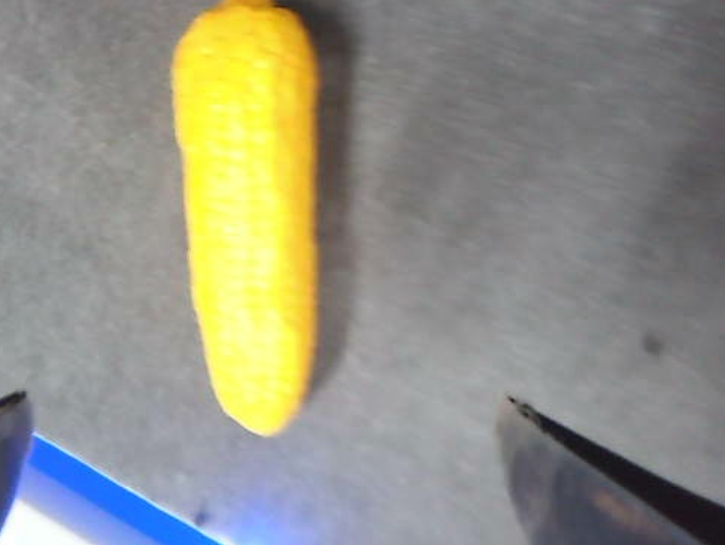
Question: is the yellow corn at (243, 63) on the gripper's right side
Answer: No.

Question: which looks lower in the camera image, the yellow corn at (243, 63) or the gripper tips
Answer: The gripper tips.

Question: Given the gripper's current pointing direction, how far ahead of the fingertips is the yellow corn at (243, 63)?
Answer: 0.101 m.

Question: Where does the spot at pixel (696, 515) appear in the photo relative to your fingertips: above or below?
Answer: Below.

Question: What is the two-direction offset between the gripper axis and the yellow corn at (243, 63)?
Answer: 0.010 m to the left / 0.061 m up.

